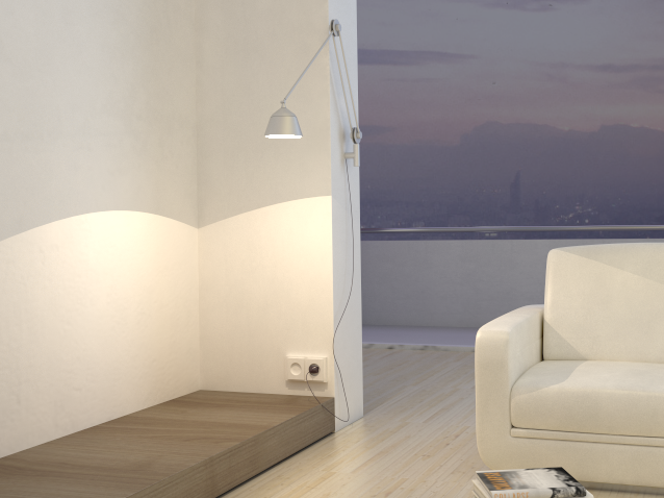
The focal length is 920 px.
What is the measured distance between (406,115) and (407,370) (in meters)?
5.72

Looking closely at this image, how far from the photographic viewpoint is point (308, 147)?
4282 millimetres

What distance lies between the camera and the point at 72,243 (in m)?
3.69

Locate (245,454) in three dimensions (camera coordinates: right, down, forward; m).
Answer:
(-0.32, 0.76, 3.51)

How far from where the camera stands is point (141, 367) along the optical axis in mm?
4116

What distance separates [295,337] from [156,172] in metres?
0.99

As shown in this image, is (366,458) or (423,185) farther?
(423,185)

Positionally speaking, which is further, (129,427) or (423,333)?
(423,333)

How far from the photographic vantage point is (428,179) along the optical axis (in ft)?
36.8

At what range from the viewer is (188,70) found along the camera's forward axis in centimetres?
445

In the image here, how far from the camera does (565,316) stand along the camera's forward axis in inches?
151

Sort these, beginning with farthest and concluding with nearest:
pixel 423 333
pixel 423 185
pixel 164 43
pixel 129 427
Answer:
pixel 423 185 > pixel 423 333 > pixel 164 43 > pixel 129 427

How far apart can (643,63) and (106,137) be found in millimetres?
9856

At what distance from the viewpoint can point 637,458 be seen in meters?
3.20

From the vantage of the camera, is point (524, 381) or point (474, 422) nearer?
point (524, 381)

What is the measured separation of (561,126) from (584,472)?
902 centimetres

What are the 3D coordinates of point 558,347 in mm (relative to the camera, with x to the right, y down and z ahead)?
(948, 412, 3838)

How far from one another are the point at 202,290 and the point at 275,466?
1107mm

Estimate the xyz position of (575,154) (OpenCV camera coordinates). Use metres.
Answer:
(3.16, -1.22, 11.80)

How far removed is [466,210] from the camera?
1138 centimetres

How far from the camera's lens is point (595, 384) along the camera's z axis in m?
3.28

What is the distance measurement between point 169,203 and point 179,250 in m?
0.23

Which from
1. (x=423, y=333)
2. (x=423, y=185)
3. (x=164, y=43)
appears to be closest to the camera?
(x=164, y=43)
